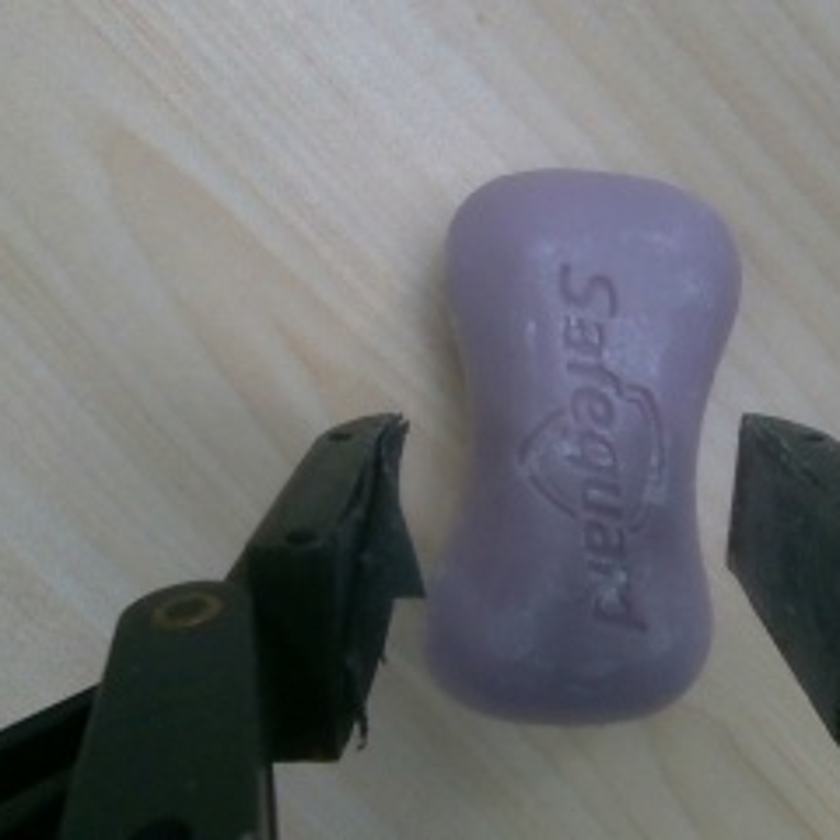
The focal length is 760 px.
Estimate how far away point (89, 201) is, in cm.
13.8
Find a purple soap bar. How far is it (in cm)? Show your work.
Pixel: (596, 281)
Edges: (568, 723), (599, 171)
Apparent size = √((599 - 568)² + (723 - 171)²) = 553 px
Physical size ≈ 9.3 cm
Distance = focal length · physical size / apparent size = 760 · 9.3 / 553 = 12.8 cm
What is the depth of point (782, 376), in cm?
15.9
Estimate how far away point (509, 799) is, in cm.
15.4
